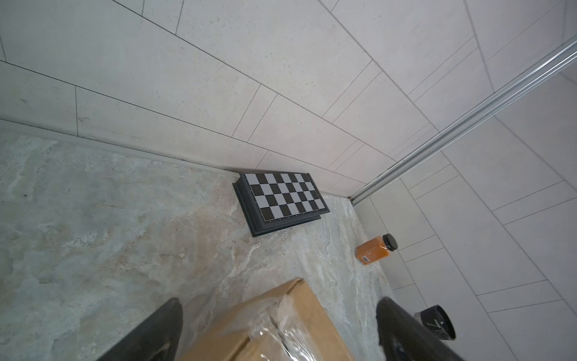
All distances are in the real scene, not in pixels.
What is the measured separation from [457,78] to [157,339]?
2.104 ft

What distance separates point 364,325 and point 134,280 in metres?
0.47

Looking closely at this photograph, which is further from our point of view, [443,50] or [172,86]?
[443,50]

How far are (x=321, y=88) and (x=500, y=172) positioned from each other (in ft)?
1.71

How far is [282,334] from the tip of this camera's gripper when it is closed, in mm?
98

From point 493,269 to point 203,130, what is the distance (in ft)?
2.49

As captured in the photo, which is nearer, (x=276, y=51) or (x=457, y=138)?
(x=276, y=51)

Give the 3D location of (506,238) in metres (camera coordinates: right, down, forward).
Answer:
(0.563, 0.104, 0.496)

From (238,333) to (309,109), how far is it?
38.2 centimetres

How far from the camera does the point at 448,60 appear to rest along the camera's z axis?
402 mm

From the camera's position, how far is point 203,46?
0.28 meters

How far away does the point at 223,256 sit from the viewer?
13.89 inches

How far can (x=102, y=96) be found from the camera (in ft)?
0.98

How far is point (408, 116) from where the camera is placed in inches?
20.18

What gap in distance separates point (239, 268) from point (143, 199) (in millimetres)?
190

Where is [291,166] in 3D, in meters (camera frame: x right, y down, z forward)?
(0.035, -0.066, 0.562)

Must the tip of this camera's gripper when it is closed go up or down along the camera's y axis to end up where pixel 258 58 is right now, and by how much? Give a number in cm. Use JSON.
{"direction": "up", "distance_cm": 24.7}

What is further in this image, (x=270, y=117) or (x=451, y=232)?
(x=451, y=232)

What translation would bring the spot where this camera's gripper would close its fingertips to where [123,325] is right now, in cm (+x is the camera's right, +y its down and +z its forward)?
(-18.2, 9.5, 14.2)

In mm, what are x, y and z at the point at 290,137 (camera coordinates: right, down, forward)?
(27, -120, 469)

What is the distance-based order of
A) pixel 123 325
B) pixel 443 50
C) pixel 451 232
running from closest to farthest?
1. pixel 123 325
2. pixel 443 50
3. pixel 451 232

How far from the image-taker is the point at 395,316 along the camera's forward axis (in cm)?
8.0

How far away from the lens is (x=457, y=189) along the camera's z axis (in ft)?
1.89

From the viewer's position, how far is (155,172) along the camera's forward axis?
359 millimetres

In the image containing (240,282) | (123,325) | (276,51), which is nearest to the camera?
(123,325)

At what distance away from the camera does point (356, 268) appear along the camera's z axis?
0.56m

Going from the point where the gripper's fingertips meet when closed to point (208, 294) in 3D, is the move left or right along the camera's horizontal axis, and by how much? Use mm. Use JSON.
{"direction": "left", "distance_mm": 107}
